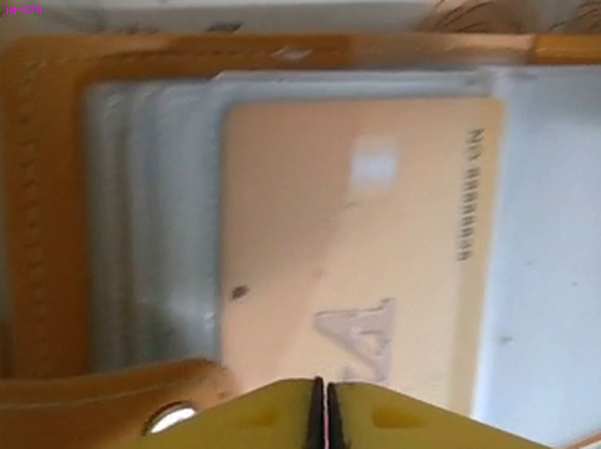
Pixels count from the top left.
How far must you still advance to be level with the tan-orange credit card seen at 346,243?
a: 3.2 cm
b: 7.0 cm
a
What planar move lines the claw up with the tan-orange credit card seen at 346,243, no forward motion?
right by 0.3 cm, up by 0.6 cm
